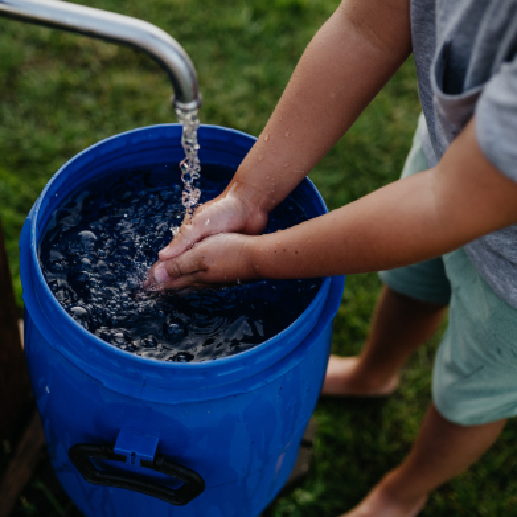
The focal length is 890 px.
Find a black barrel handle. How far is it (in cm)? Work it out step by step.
Position in the image: (135, 480)
Opposite edges: (69, 456), (202, 491)
Size in pixels = sqrt((202 - 69)^2 + (491 - 456)^2) = 138 px
Real size: about 14.1 cm
Depth = focal length * real size / size in pixels = 890 * 14.1 / 138 = 90.9 cm
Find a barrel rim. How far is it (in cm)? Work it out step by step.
Position in the image: (107, 348)
Opposite edges: (28, 221), (308, 327)
Size in pixels = sqrt((308 - 28)^2 + (327 - 221)^2) = 299 px
Real size: about 30.8 cm
Depth = focal length * real size / size in pixels = 890 * 30.8 / 299 = 91.7 cm
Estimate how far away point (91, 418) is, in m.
0.918
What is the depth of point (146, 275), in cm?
99.0
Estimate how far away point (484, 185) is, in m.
0.743
